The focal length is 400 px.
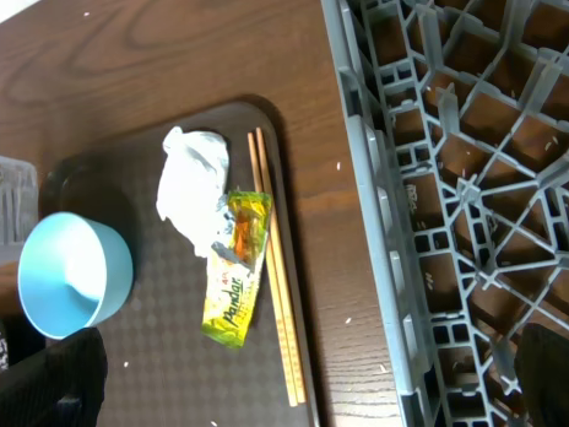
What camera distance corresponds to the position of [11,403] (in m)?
0.071

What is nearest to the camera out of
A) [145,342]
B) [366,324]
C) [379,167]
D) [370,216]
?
[370,216]

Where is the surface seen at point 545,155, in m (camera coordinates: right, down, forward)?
(0.185, -0.042, 0.268)

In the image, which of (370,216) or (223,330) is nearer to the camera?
(370,216)

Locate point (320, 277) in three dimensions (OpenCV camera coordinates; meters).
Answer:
(0.031, 0.055, 0.337)

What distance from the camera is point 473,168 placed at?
286 mm

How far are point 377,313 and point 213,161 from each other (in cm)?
19.7

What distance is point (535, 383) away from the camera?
0.271 ft

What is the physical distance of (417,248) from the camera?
0.292m

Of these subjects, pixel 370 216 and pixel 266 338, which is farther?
pixel 266 338

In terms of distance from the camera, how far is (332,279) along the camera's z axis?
33.2 centimetres

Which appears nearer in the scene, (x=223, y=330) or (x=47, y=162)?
(x=223, y=330)

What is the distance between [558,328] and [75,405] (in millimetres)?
285

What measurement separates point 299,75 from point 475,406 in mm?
331

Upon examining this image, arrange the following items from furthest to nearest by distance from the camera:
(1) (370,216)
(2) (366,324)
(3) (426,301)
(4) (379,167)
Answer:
1. (2) (366,324)
2. (3) (426,301)
3. (4) (379,167)
4. (1) (370,216)

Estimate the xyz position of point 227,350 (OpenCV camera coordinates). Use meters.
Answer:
(-0.051, 0.124, 0.365)

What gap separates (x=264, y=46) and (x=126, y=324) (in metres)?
0.309

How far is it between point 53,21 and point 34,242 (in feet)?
0.911

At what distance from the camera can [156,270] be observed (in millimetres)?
407

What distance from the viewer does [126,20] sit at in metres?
0.453

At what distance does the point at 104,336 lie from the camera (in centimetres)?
42.9

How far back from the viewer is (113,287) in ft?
1.291
